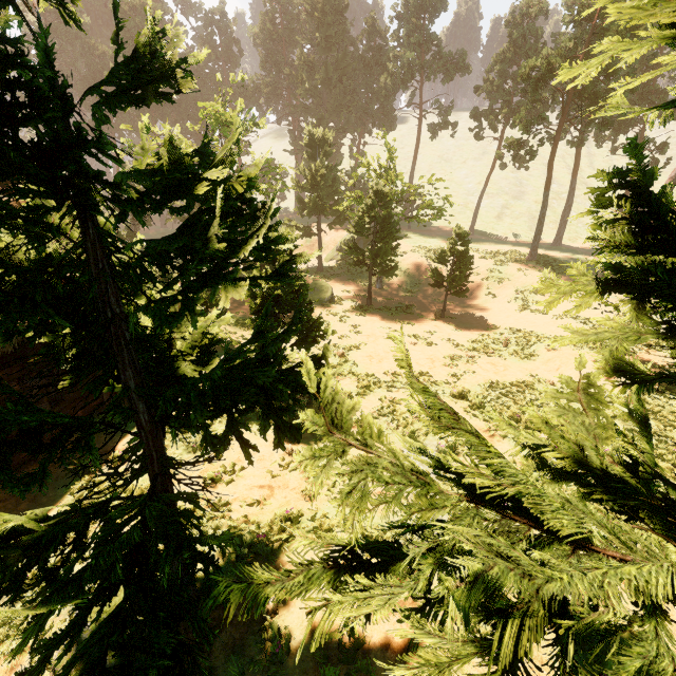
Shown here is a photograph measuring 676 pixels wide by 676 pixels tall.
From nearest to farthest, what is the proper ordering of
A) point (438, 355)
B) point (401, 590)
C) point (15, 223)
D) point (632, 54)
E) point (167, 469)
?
point (401, 590) < point (632, 54) < point (15, 223) < point (167, 469) < point (438, 355)

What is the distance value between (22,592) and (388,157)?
28617mm

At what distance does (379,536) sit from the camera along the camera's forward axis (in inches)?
273

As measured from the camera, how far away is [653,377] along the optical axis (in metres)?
2.67

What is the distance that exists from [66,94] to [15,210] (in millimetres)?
1102

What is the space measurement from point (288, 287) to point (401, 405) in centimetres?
597

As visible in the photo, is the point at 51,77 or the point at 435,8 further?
the point at 435,8

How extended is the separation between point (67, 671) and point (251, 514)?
5541 millimetres

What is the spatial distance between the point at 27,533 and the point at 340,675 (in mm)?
4367

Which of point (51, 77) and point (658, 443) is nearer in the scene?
point (51, 77)

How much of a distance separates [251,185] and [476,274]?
99.8 ft

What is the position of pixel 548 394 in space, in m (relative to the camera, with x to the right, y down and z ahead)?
(3.05, 0.82, 4.90)

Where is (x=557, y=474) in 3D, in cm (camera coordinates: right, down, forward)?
(258, 161, 399)

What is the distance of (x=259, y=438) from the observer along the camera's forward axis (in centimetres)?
1034

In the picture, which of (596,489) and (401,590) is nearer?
(401,590)

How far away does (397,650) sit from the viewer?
4.87m

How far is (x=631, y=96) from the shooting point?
1407 inches

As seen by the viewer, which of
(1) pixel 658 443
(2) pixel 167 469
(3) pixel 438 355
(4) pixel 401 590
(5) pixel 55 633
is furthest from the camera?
(3) pixel 438 355

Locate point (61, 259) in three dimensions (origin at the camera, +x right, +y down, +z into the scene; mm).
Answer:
(-2587, -737, 3166)

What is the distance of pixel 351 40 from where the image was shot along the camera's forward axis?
4581cm

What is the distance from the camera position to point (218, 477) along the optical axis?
27.9 feet

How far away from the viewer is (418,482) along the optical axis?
97.3 inches

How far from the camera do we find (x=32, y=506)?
7.34m
